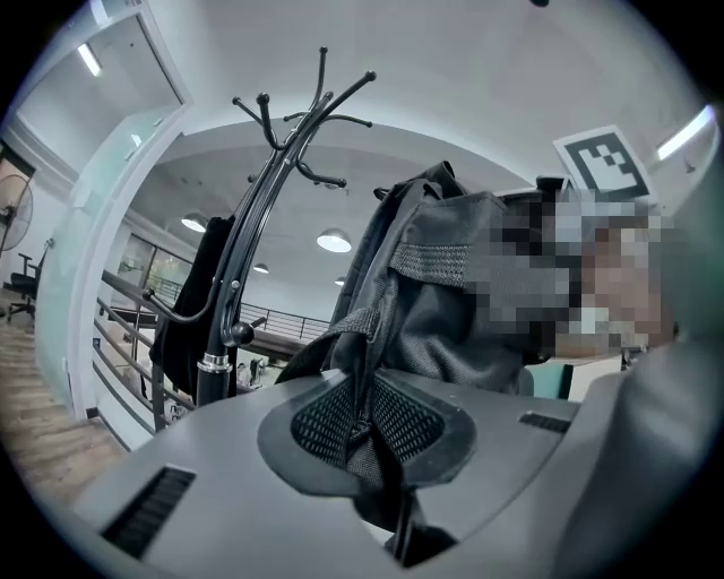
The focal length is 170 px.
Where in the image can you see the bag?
[453,304]

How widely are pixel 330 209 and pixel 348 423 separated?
137.05 inches

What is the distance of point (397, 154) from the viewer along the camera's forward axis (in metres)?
0.89

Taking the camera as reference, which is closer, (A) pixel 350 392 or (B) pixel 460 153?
(A) pixel 350 392

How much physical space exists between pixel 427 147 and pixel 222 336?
122.4 cm

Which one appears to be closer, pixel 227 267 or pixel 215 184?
pixel 227 267

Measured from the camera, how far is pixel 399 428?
0.07 meters

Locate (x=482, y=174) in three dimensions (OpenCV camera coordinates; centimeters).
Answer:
(80.3, -74.1, 86.7)

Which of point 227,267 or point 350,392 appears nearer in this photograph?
point 350,392

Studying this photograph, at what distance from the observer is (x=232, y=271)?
209mm

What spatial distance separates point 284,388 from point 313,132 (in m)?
0.48

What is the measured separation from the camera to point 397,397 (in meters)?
0.07

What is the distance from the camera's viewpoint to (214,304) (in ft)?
0.65

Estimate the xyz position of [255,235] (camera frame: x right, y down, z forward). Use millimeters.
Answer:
(-162, -78, 232)

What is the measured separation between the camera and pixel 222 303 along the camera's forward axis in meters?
0.20

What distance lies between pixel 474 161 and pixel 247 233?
1.26 meters

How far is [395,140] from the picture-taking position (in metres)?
0.81

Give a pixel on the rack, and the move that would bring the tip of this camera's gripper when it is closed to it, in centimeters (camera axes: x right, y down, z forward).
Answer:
(255, 214), offset (-17.6, -16.8, 12.5)

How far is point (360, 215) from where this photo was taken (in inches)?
126.70
